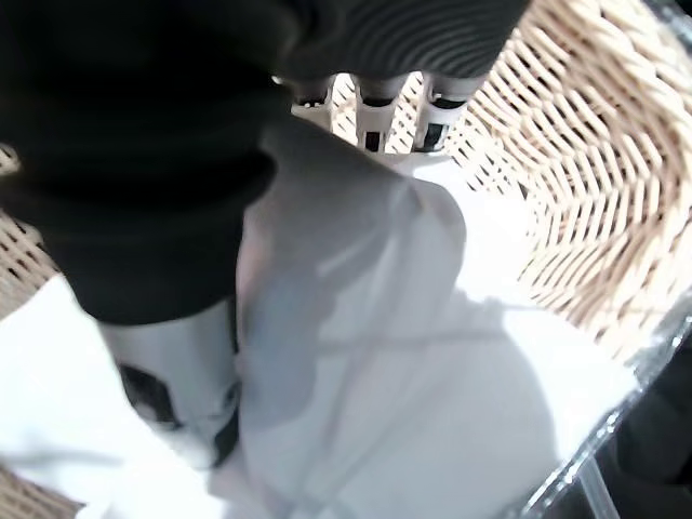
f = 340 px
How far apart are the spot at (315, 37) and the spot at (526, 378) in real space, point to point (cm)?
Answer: ~12.6 centimetres
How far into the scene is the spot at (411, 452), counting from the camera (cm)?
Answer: ~12.0 centimetres
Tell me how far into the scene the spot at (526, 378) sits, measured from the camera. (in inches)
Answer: ~4.9 inches
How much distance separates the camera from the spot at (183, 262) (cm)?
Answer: ~6.6 centimetres
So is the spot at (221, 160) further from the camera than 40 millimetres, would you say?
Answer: Yes
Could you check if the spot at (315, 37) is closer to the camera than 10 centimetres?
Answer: Yes
